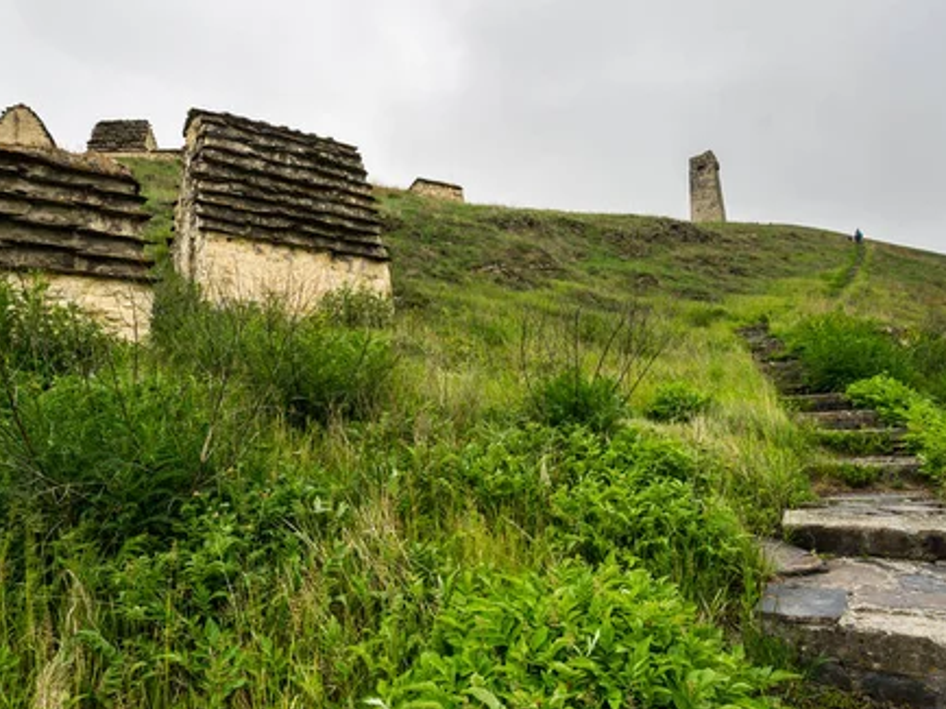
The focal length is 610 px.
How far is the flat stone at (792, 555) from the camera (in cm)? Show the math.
Endpoints: (762, 555), (827, 566)
Actual size ≈ 34.4 cm
Size in the image = sqrt((827 - 762)^2 + (566 - 555)^2) = 66 px
Distance = focal length * actual size / size in the image = 610 * 34.4 / 66 = 317.9 cm
